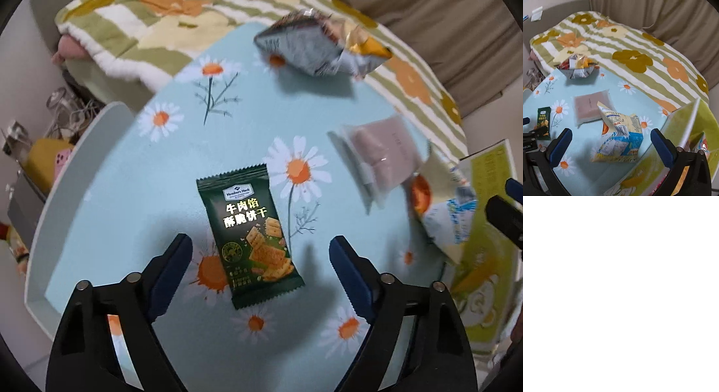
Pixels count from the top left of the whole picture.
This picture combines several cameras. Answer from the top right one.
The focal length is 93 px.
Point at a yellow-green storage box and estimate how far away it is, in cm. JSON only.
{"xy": [686, 120], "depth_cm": 12.4}
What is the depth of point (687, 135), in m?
0.099
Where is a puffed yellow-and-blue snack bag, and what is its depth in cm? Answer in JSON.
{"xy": [620, 143], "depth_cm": 14.6}
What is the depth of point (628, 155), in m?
0.164
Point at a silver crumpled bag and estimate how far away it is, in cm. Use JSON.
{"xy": [577, 69], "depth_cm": 22.4}
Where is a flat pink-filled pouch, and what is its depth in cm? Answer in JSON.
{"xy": [589, 108], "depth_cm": 20.8}
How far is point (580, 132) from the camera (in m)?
0.217
